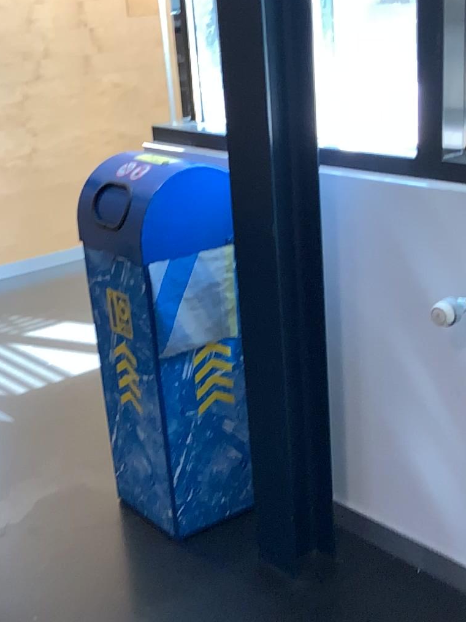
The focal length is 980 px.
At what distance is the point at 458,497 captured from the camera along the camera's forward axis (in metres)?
2.43

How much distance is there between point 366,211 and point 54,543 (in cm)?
136

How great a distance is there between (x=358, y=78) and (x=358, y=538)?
4.23 feet

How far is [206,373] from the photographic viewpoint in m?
2.82

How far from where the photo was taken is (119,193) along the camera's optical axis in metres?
2.64

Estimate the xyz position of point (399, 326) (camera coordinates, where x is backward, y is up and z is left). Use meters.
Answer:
(-2.49, -0.04, -0.42)

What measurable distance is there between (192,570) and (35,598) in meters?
0.43

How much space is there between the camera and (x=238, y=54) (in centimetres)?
230

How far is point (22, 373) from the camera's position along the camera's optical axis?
14.3 feet

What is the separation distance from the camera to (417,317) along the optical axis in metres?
2.42

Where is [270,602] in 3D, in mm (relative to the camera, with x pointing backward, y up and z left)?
(-2556, -773, -100)

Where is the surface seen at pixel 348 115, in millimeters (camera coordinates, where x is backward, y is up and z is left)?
(-2418, 476, -283)

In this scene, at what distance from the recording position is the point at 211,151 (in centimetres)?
297

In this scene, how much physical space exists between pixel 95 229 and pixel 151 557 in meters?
0.95

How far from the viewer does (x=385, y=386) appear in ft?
8.50

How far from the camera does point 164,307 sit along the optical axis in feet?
8.78
